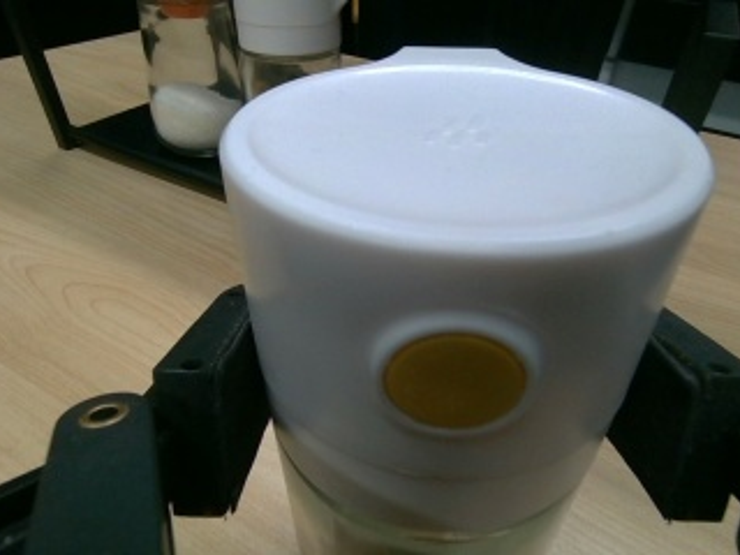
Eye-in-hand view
Operator: Length of the straight line joining the jar at 452,486 and the spot at pixel 724,121 (inches)?
Robot: roughly 78 in
Operator: Of the matt yellow button at 456,380 and the spot at pixel 671,357, which sits deeper in the scene?
Robot: the spot at pixel 671,357
Operator: What's the depth to the jar at 452,486 (inches)?
Robot: roughly 2 in
Operator: How far into the scene is the spot at pixel 38,167, counting from the camera (inches)?
Robot: roughly 14 in
